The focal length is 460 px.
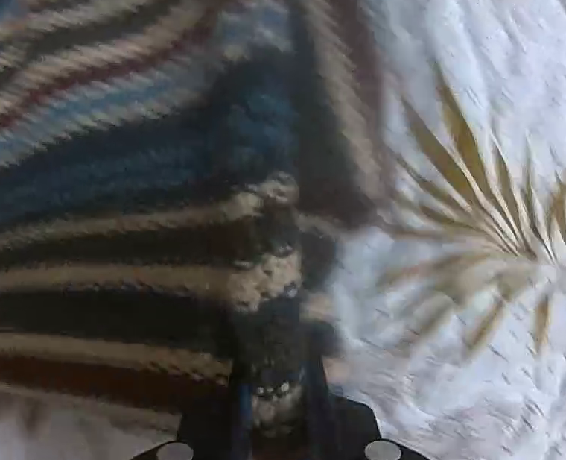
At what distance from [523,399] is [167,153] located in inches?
5.52

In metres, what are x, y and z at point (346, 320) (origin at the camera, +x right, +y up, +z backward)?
(0.021, -0.030, -0.148)

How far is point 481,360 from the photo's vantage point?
13.4cm

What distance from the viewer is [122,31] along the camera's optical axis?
14.8 centimetres

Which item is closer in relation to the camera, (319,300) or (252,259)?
(252,259)

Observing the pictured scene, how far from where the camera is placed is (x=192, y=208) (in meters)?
0.134

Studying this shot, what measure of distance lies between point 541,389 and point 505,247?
5.0 cm

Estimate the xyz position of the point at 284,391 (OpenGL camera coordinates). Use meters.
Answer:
(0.001, -0.040, -0.110)

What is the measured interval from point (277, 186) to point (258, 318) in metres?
0.034

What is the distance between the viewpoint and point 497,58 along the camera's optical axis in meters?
0.142

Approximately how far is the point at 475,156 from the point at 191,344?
0.357 ft

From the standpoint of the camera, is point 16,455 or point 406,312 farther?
point 16,455

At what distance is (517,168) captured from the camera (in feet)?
0.451

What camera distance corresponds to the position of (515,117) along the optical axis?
139mm

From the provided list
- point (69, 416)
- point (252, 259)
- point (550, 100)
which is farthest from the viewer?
point (69, 416)

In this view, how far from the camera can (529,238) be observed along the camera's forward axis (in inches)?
5.29

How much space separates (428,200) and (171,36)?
0.334ft

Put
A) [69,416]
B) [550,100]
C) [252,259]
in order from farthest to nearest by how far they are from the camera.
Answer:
[69,416] → [550,100] → [252,259]

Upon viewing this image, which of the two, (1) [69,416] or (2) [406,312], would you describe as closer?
(2) [406,312]

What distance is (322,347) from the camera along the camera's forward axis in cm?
14.6

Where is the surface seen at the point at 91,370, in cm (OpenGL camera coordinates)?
(-6.5, -4.7, -14.1)

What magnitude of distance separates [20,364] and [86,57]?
119 mm

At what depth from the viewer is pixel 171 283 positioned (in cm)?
13.6
